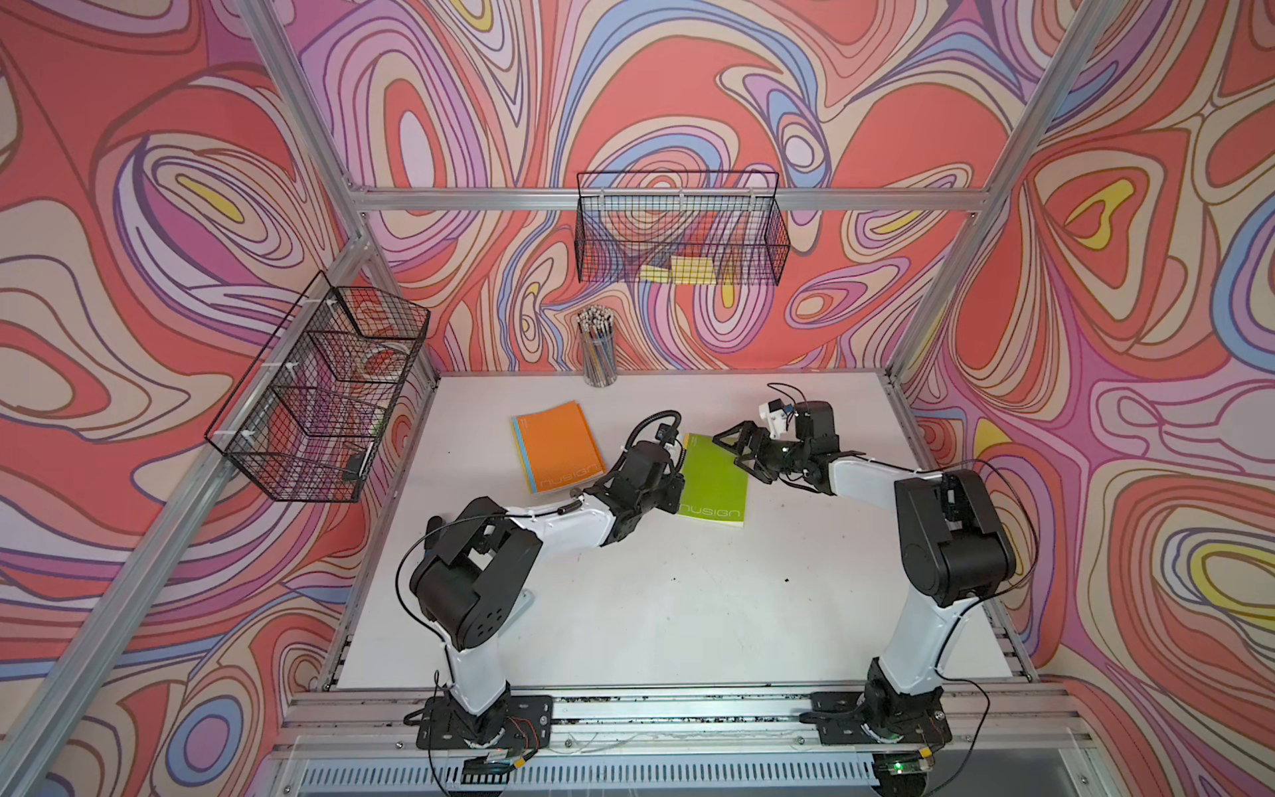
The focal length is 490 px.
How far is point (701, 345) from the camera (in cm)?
121.0
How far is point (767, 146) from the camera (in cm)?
87.0
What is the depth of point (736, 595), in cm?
88.1
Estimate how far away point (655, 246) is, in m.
1.009
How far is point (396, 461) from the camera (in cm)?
109.6
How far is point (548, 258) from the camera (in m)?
1.032
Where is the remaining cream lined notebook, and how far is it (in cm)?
(557, 446), 105.5 cm
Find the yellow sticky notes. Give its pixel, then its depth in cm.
(694, 271), 84.1 cm
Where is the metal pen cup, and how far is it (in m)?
(599, 337), 1.089 m
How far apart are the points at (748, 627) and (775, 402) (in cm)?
41.2
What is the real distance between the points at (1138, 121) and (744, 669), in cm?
96.7
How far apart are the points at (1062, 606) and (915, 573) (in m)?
0.448
